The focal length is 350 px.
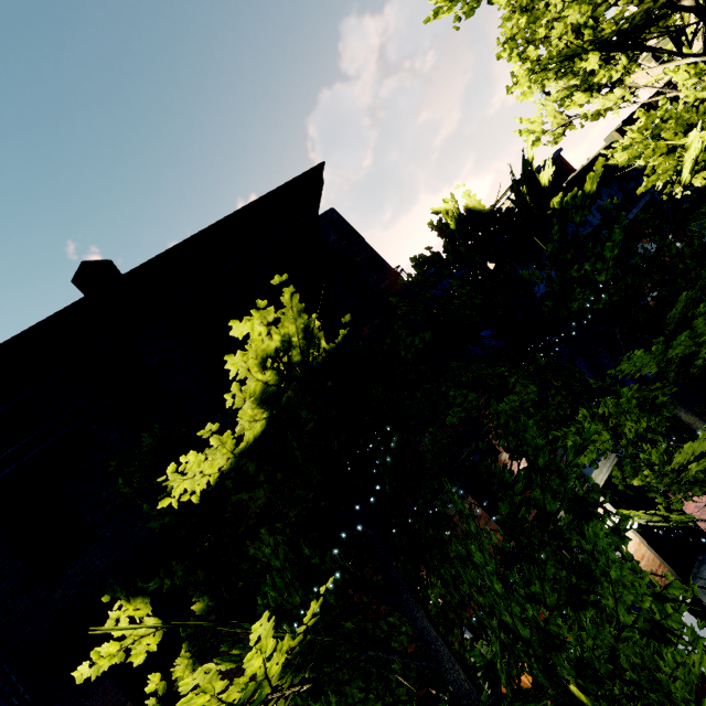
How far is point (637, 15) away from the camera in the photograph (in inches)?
335

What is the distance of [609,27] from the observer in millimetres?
8711

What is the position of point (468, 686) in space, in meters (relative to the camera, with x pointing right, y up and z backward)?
(1.30, -3.77, -3.99)

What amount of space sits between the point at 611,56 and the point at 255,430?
13.6 meters

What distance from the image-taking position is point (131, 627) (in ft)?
9.68

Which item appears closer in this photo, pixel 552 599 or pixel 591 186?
pixel 552 599

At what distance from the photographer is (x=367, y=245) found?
9.21m

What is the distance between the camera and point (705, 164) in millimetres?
4344

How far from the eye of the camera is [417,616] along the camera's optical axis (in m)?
4.20

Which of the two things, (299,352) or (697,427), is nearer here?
(299,352)

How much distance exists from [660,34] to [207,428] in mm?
16065

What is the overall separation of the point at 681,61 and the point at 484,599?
14.5 meters

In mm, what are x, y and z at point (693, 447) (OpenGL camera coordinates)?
(4624, -1282, -4797)

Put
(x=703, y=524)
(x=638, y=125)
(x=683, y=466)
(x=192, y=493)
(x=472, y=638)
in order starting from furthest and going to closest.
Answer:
(x=638, y=125)
(x=703, y=524)
(x=683, y=466)
(x=472, y=638)
(x=192, y=493)

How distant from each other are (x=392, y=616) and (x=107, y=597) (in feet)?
13.0

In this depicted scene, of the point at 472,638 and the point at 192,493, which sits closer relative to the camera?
the point at 192,493

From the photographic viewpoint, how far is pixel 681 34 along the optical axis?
30234mm

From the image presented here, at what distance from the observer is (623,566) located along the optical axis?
322cm

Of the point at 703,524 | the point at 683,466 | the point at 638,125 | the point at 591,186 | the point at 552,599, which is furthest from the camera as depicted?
the point at 638,125

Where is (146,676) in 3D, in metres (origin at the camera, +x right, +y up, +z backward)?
(-3.51, -5.49, -5.98)

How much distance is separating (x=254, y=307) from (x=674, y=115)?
468 inches

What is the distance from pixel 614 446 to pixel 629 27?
1068 cm

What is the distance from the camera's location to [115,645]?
129 inches
